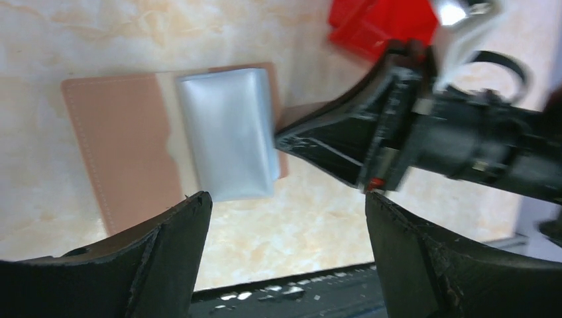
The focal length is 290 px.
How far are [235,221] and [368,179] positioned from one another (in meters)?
0.121

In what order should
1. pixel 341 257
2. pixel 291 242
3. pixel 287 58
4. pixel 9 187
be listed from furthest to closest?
pixel 341 257, pixel 291 242, pixel 287 58, pixel 9 187

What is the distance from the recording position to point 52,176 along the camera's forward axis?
0.582 feet

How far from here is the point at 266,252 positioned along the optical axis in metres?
0.276

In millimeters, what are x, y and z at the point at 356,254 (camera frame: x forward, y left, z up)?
(350, -87, -117)

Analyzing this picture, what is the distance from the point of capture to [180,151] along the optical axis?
21.7 centimetres

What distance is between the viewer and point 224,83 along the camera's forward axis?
0.215m

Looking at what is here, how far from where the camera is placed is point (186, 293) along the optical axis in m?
0.112

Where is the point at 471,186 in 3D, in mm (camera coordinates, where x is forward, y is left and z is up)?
(483, -316, -47)

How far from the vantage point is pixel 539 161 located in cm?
16.8

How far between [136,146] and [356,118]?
15.4 cm

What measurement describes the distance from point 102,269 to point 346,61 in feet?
0.913

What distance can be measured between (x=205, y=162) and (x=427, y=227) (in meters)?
0.172

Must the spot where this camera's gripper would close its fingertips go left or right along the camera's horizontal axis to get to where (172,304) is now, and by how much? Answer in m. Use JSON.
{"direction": "left", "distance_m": 0.039}

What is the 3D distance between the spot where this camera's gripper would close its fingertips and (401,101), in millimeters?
89

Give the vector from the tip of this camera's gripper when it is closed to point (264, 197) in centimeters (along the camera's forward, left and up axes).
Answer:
(10.8, 1.9, -1.5)

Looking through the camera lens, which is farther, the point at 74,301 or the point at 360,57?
the point at 360,57

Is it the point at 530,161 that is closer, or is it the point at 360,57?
the point at 530,161

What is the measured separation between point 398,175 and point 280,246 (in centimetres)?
14.5

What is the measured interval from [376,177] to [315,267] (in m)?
0.159

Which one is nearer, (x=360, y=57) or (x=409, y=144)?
(x=409, y=144)

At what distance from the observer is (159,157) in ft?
0.687

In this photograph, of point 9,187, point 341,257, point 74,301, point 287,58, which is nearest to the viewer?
point 74,301

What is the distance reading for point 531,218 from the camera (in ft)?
2.164

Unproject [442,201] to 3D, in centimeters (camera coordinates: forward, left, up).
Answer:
(43.8, -24.2, -6.6)

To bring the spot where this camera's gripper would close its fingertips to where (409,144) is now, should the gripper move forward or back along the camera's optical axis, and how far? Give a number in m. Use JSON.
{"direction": "forward", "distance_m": 0.025}

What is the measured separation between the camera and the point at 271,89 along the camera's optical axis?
24.9cm
